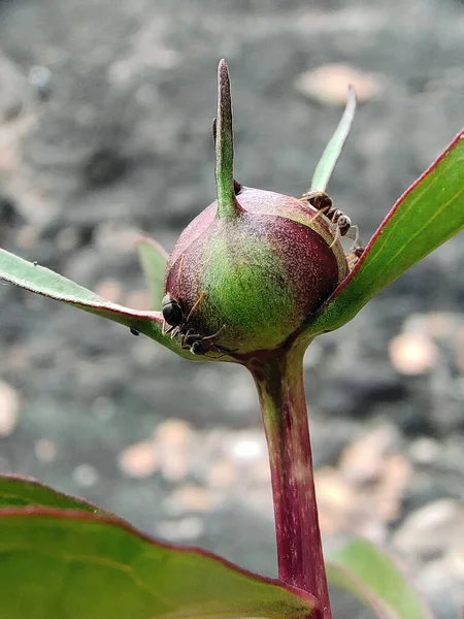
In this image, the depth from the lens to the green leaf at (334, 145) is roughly 15 centimeters.
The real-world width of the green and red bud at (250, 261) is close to 2 centimeters.
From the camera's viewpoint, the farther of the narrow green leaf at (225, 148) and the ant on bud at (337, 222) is the ant on bud.
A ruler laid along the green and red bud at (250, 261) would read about 3 centimeters.
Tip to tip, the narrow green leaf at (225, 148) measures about 2 centimeters.
